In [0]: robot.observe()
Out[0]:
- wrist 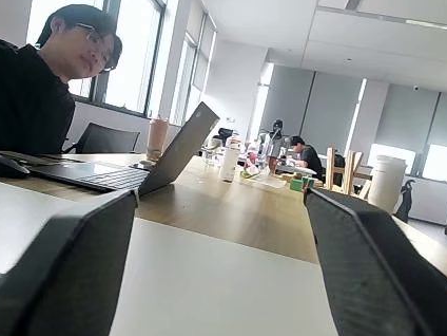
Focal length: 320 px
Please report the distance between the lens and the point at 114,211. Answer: approximately 8.4 cm
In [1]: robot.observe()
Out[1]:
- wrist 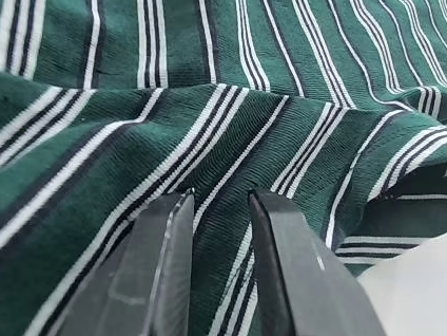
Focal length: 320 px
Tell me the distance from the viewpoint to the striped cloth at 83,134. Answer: approximately 9.0 cm
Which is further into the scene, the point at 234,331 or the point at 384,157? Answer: the point at 384,157
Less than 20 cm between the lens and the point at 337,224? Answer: yes
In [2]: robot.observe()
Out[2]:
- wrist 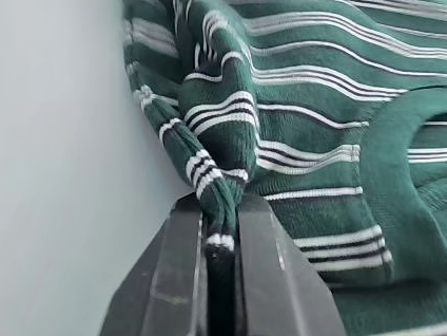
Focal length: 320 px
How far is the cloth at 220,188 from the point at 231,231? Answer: approximately 1.2 cm
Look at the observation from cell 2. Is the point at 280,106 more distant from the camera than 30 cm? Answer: no
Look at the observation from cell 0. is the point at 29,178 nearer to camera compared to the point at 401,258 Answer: no
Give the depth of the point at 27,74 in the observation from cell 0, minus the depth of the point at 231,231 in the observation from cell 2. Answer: 85.8 cm
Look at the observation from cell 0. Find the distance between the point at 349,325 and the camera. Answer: approximately 7.2 cm
